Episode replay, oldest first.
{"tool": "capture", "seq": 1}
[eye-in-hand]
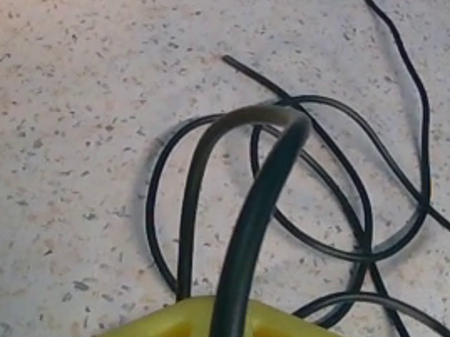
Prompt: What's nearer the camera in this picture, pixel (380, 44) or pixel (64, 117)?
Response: Pixel (64, 117).

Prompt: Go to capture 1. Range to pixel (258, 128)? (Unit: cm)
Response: 27.6 centimetres.

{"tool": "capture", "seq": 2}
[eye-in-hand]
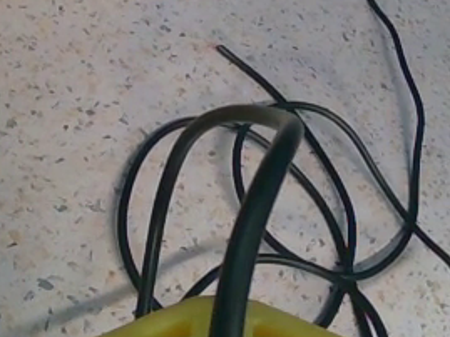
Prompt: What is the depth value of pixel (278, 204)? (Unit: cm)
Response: 25.2 centimetres.

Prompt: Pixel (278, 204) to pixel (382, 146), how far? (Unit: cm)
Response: 6.8 centimetres.

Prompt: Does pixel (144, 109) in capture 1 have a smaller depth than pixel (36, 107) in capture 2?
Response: Nope.

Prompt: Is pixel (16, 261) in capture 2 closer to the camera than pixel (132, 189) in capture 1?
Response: Yep.

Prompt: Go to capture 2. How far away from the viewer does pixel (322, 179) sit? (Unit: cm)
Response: 26.8 centimetres.

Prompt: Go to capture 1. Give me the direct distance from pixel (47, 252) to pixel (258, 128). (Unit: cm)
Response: 10.2 centimetres.

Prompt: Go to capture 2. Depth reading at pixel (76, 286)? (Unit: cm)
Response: 20.4 centimetres.

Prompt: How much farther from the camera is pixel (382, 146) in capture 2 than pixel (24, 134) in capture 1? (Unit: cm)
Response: 5.0 centimetres.

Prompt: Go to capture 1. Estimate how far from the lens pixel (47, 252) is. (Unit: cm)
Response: 22.0 centimetres.

